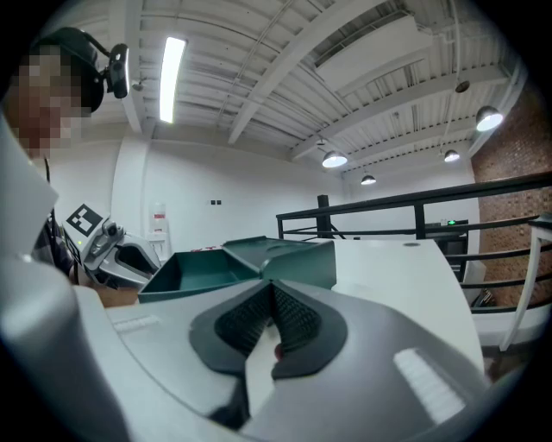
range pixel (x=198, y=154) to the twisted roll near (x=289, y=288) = Not in the image
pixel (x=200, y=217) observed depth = 1.93m
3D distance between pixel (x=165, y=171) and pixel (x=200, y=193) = 0.71m
